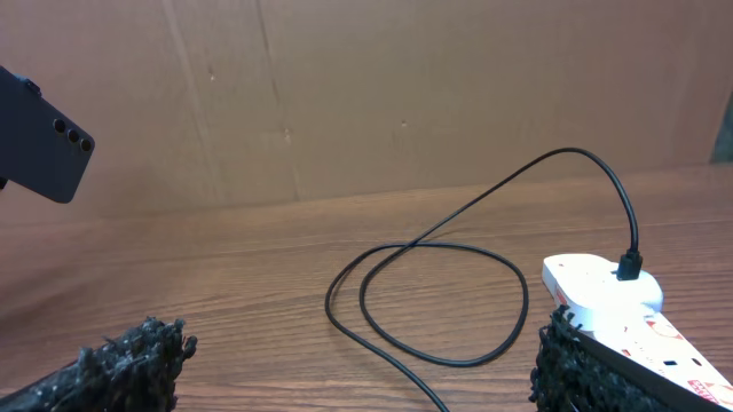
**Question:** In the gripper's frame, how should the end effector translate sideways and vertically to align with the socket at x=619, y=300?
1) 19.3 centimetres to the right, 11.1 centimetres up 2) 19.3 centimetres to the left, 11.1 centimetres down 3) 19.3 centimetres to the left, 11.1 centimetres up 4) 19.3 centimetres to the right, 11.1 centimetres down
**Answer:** 4

